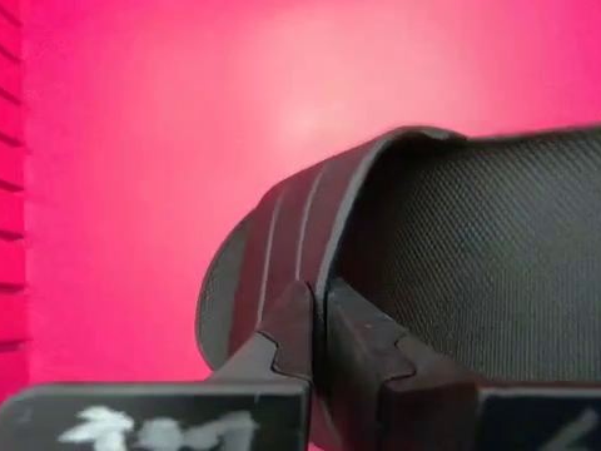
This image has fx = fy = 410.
What is the distance between the camera and point (313,57)?
(A) 11.7 cm
(B) 2.5 cm
(C) 5.4 cm
(D) 25.3 cm
Answer:
D
Depth estimate for point (515,99), please.
(A) 23.1 cm
(B) 5.3 cm
(C) 11.1 cm
(D) 2.5 cm
Answer:
A
Which one is more in the foreground, point (386,222) or point (272,333)?
(A) point (272,333)
(B) point (386,222)
Answer:
A
